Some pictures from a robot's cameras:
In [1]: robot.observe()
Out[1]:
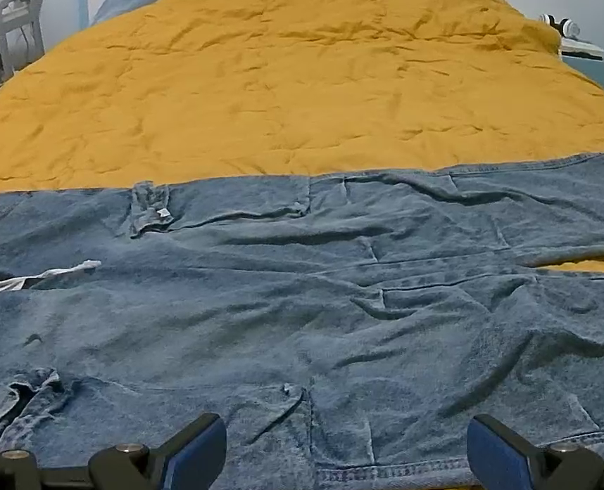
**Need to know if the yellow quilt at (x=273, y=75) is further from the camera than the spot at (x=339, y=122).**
yes

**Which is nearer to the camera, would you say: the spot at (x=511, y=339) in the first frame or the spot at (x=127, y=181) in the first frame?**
spot at (x=511, y=339) in the first frame

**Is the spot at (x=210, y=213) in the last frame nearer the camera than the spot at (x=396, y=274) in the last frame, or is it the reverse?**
spot at (x=396, y=274) in the last frame

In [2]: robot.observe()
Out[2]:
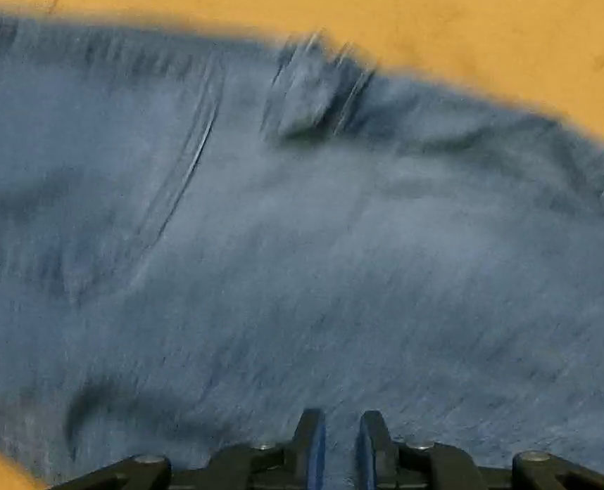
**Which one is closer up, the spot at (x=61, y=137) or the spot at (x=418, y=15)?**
spot at (x=61, y=137)

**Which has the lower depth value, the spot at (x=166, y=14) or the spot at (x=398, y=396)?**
spot at (x=398, y=396)

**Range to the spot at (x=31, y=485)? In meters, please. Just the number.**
0.157

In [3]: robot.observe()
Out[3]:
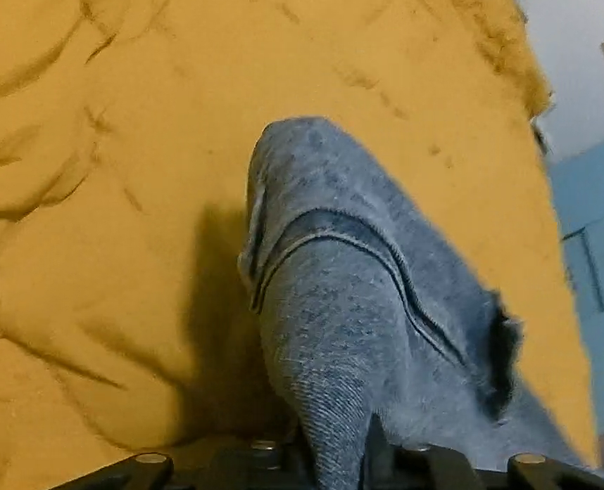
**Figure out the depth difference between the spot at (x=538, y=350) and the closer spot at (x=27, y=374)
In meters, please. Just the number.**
0.348

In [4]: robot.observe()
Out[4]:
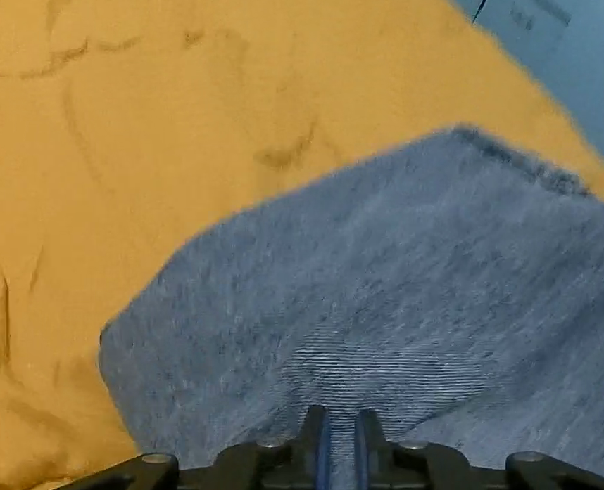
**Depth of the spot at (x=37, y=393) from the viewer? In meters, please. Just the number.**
0.190

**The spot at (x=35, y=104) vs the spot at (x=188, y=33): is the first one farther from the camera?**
no

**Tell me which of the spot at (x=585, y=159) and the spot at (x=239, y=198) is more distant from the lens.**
spot at (x=585, y=159)

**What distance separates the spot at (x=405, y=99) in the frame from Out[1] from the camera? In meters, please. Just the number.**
0.840

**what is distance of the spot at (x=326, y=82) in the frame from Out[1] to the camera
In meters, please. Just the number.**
0.952

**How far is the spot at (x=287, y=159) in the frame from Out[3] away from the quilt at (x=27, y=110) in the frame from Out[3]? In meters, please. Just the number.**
0.107

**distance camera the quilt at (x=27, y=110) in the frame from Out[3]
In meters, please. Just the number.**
0.180

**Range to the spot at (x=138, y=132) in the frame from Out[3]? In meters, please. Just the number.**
0.223

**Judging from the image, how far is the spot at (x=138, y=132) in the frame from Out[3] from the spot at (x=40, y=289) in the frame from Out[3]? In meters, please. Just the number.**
0.092

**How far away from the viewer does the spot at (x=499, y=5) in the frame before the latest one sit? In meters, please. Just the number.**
1.069

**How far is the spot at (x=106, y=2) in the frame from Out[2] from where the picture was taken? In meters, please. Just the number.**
0.397

